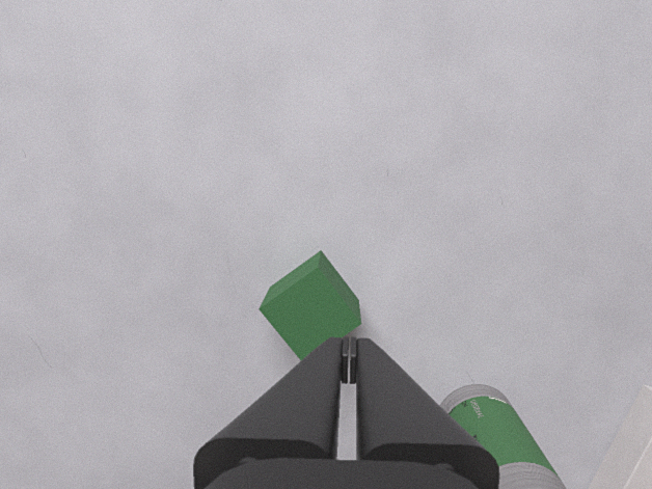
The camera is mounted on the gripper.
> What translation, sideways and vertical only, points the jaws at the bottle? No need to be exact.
82 millimetres to the right, then 80 millimetres down
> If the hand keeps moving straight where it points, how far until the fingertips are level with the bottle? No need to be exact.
approximately 58 millimetres
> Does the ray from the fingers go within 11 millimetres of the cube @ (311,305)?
no
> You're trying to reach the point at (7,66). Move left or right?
left
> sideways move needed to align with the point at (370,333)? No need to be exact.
12 millimetres to the right
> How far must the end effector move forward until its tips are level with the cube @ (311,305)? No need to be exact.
approximately 78 millimetres
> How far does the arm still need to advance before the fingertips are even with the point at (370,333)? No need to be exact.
approximately 119 millimetres
